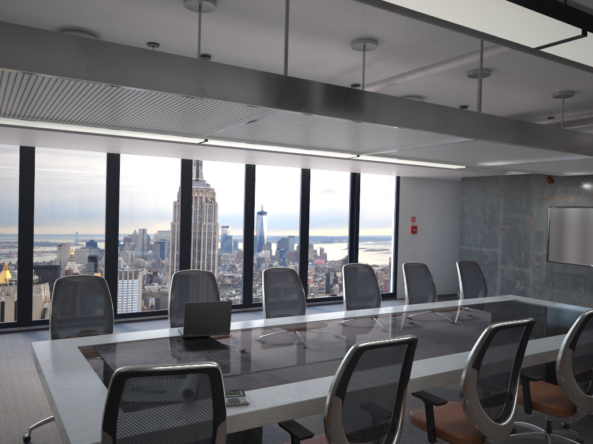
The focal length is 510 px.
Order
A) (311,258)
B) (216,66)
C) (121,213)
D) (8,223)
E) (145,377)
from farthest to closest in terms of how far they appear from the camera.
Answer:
1. (311,258)
2. (121,213)
3. (8,223)
4. (216,66)
5. (145,377)

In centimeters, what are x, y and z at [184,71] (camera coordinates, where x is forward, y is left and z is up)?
(253, 55, 74)

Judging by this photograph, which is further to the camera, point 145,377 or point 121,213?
point 121,213

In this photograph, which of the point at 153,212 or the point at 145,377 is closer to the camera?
the point at 145,377

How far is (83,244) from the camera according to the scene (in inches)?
297

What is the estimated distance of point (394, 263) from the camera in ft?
35.0

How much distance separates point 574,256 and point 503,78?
3841 mm

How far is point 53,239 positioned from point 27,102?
493 centimetres

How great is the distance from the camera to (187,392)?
2.02m

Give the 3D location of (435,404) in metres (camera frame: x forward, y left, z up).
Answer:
(3.00, -0.81, -1.07)

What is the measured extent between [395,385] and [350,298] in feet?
10.1

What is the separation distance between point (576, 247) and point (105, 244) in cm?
737

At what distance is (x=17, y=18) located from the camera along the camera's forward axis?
174 inches

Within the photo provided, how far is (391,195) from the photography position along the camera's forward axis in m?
10.6

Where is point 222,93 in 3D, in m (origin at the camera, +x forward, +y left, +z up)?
(2.63, 0.38, 0.66)

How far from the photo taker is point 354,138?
3.94 metres

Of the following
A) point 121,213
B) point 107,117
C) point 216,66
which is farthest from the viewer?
point 121,213

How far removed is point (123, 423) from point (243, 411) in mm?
675

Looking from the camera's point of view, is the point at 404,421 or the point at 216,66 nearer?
the point at 216,66

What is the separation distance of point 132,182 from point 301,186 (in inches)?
121

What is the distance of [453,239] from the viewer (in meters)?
11.6

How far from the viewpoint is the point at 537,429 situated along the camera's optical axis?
384 cm

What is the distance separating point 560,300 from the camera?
859cm
